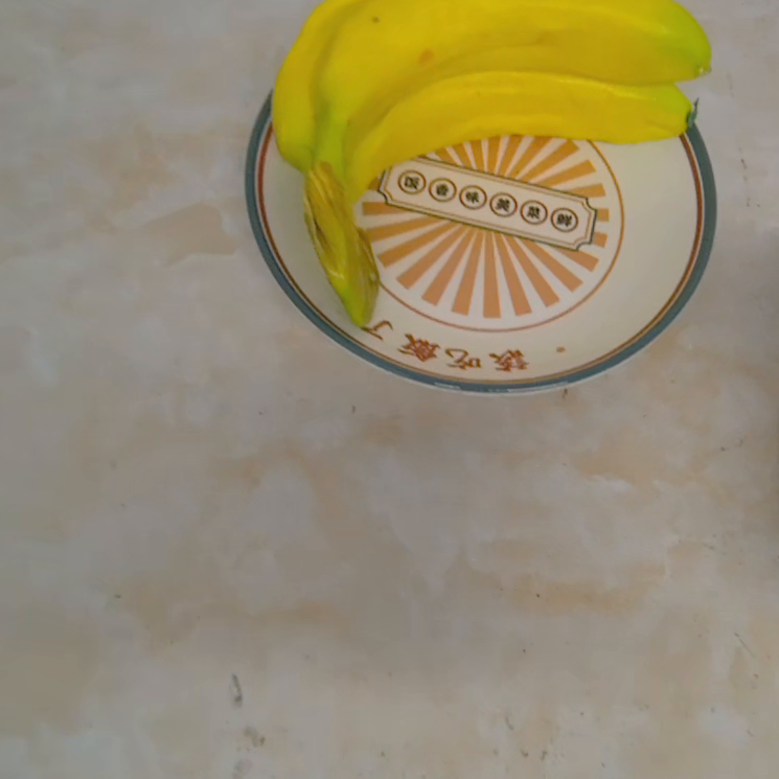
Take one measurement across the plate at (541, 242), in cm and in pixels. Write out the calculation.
Physical size ≈ 18.4 cm
Opposite edges: (257, 240), (705, 265)
Apparent size = √((705 − 257)² + (265 − 240)²) = 449 px
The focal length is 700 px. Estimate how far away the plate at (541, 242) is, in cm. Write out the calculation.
Depth = focal length × physical size ÷ apparent size = 700 × 18.4 ÷ 449 = 28.7 cm
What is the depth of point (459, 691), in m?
0.246
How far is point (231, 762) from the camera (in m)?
0.232
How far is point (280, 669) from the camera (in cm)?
24.3
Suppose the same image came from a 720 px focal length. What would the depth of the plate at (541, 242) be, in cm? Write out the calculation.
Depth = focal length × physical size ÷ apparent size = 720 × 18.4 ÷ 449 = 29.5 cm
